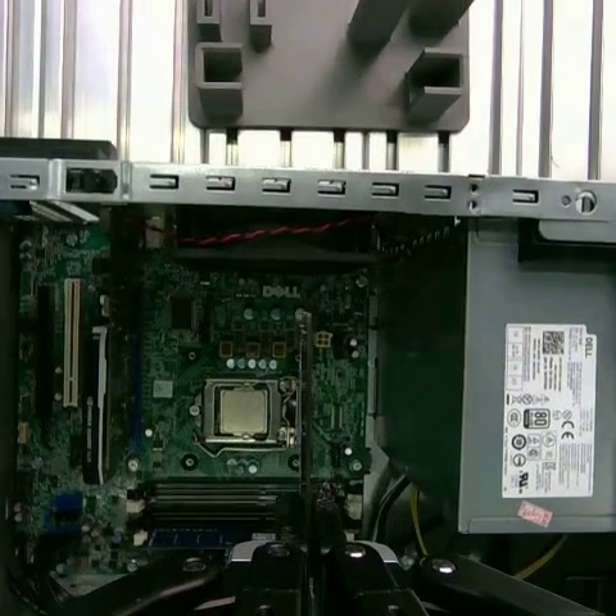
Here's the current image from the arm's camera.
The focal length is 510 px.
what is distance of the motherboard at (161, 365) to the camera
No need to be exact. Don't use digits. Fourteen inches.
Looking at the CPU socket, how wide is it? No need to be exact. Don't use digits. Two inches.
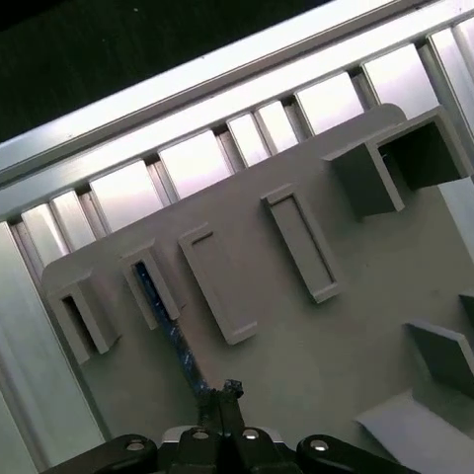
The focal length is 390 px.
what is distance of the grey fixture block at (289, 209) to the camera
No need to be exact. Don't use digits. Eight inches.
